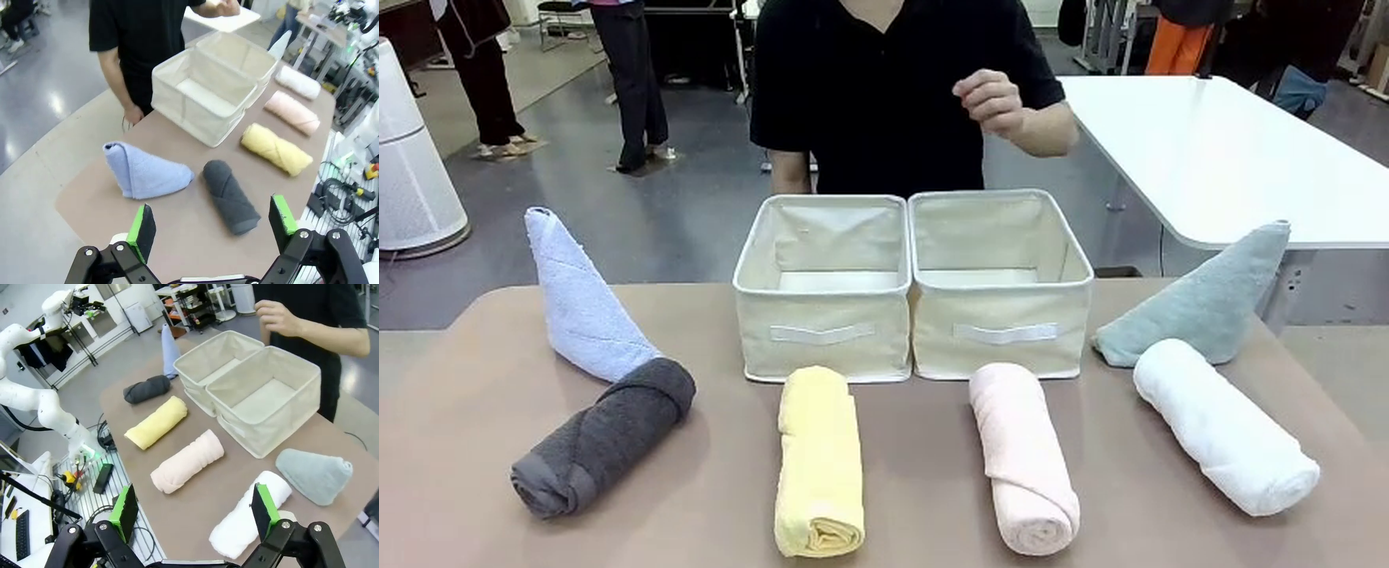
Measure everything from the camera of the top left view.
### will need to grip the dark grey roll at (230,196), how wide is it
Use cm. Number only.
8.2

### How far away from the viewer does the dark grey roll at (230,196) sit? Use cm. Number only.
51.5

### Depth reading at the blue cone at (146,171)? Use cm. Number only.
46.4

